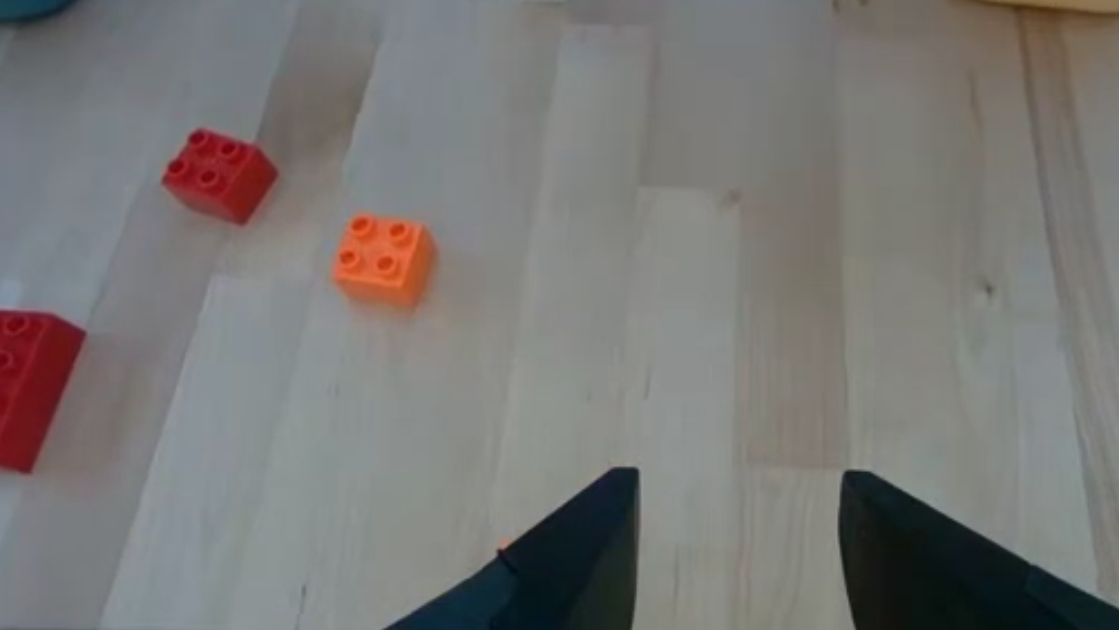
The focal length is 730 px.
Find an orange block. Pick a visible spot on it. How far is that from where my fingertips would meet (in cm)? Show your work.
Where the fingertips would meet: at (734, 507), depth ≈ 11.0 cm
Orange block: at (385, 253), depth ≈ 30.4 cm
Ahead = object depth − fingertip depth = 30.4 − 11.0 = 19.4 cm
Right of the fingertips ≈ -12.9 cm
Down from the fingertips ≈ -7.3 cm
Distance = √(ahead² + right² + down²) = √(19.4² + (-12.9)² + (-7.3)²) = 24.4 cm
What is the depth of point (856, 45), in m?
0.368
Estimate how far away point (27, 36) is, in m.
0.371
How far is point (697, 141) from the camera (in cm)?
34.7
